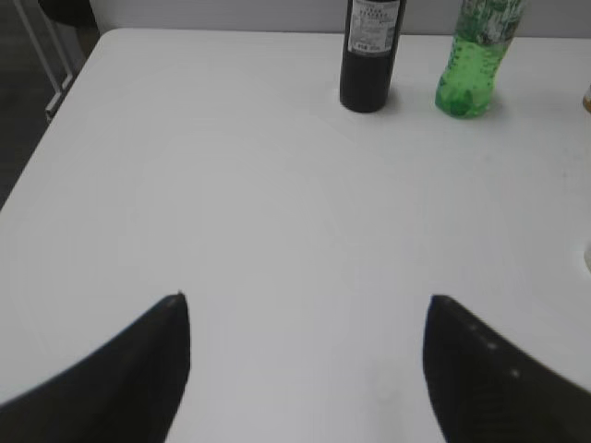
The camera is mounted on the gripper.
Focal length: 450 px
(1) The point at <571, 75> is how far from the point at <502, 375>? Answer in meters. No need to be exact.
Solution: ~0.65 meters
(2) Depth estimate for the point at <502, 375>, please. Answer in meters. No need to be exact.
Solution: ~0.08 meters
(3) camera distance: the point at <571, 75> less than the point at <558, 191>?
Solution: No
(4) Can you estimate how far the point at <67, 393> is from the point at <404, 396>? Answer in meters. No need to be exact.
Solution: ~0.30 meters
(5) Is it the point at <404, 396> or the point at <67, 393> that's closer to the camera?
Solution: The point at <67, 393>
